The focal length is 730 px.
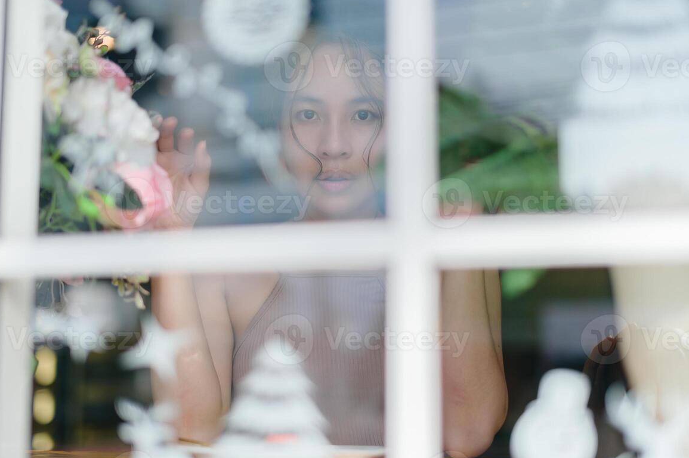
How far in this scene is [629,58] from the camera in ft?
3.03

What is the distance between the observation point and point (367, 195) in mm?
1018

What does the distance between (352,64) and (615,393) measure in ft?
1.86

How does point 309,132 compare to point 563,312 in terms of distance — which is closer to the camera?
point 563,312

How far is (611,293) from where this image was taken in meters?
0.89

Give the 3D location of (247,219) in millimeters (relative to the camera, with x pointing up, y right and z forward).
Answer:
(13, -134, 1002)

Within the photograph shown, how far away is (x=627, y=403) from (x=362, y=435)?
33 cm

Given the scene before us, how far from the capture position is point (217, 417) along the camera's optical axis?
100 cm

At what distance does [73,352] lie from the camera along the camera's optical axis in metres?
1.05

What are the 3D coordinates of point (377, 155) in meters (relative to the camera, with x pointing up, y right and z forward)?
(0.10, 0.05, 1.04)

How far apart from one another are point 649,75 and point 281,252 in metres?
0.50

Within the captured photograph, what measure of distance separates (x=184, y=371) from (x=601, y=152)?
24.9 inches

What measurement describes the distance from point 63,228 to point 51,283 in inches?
3.0

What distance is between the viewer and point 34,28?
3.40 ft

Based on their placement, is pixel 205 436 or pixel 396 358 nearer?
pixel 396 358

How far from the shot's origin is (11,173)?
100 centimetres

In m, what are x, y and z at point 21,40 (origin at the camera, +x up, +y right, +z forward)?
(0.27, -0.46, 1.02)

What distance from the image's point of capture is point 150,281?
3.30 ft

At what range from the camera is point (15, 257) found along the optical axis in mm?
951

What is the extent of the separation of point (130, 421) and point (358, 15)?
2.09ft
